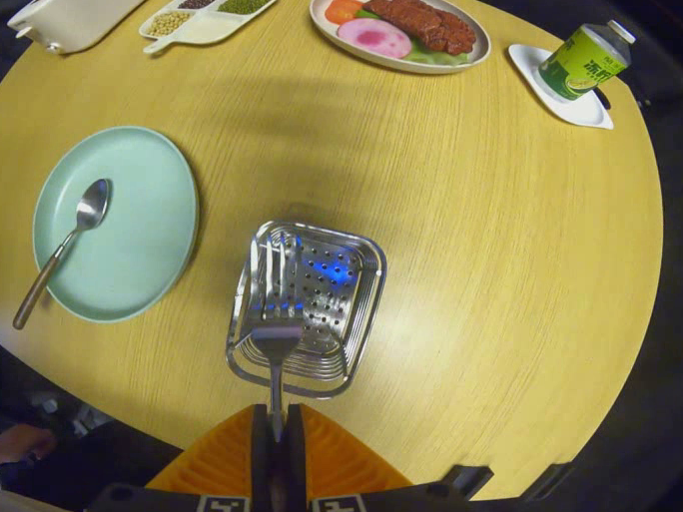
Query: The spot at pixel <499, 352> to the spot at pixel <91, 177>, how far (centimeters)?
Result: 45.9
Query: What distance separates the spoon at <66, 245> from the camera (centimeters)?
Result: 25.1
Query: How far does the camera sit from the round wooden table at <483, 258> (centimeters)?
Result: 28.2
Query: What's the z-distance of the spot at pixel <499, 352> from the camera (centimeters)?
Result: 28.1
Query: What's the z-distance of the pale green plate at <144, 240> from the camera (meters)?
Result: 0.265
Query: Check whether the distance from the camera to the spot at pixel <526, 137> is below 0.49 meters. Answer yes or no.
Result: Yes.
